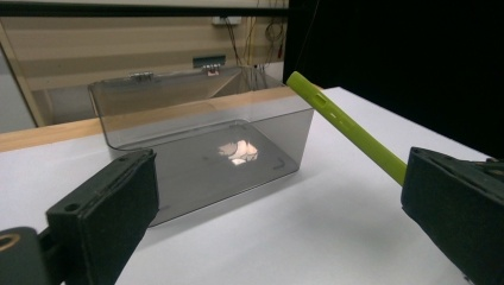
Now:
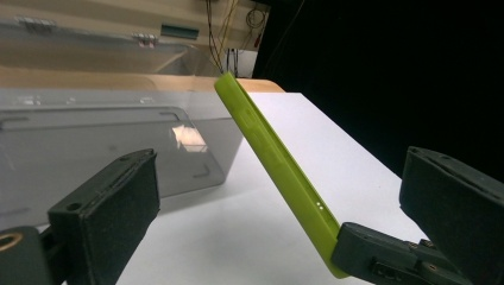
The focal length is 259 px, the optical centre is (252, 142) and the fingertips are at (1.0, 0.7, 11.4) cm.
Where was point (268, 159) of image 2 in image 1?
[343, 125]
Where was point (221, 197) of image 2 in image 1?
[301, 180]
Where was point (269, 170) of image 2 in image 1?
[349, 136]
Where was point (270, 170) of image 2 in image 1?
[350, 135]
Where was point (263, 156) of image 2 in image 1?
[339, 124]
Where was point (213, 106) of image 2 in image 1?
[273, 110]
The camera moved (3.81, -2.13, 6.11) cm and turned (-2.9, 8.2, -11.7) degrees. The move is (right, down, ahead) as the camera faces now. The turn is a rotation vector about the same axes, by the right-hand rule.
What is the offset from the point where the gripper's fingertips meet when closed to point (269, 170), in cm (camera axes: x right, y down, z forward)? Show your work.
Same point in image 1: (349, 136)
Lens distortion: small
Corrected for the turn = (349, 136) rotated by (2.9, -8.2, 11.7) degrees = (309, 139)
Disparity in x = 309 - 269 = 40 px
Pixels from centre = 309 - 252 = 57 px
Depth = (focal length · move right - pixels from centre · move ahead) / disparity = (259 · 3.81 - 57 · 6.11) / 40 = (986.79 - 348.27) / 40 = 638.52 / 40 = 16.0 cm
Right of the camera = (x - centre x) · depth / focal length = (269 - 252) · 16.0 / 259 = 1.1 cm
Down from the camera = (y - centre y) · depth / focal length = (170 - 142) · 16.0 / 259 = 1.7 cm
From the fingertips = (right, down, depth) - fingertips = (1.1, 1.7, 16.0) - (1.0, 0.7, 11.4) = (0.1, 1.0, 4.6) cm
Between the fingers? no
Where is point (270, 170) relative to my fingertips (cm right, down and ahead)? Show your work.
Same point in image 1: (350, 135)
Lens distortion: small
Corrected for the turn = (350, 135) rotated by (2.9, -8.2, 11.7) degrees = (311, 138)
Disparity in x = 311 - 270 = 41 px
Pixels from centre = 311 - 252 = 59 px
Depth = (focal length · move right - pixels from centre · move ahead) / disparity = (259 · 3.81 - 59 · 6.11) / 41 = (986.79 - 360.49) / 41 = 626.3 / 41 = 15.3 cm
Right of the camera = (x - centre x) · depth / focal length = (270 - 252) · 15.3 / 259 = 1.1 cm
Down from the camera = (y - centre y) · depth / focal length = (170 - 142) · 15.3 / 259 = 1.7 cm
From the fingertips = (right, down, depth) - fingertips = (1.1, 1.7, 15.3) - (1.0, 0.7, 11.4) = (0.1, 1.0, 3.9) cm
Between the fingers? no
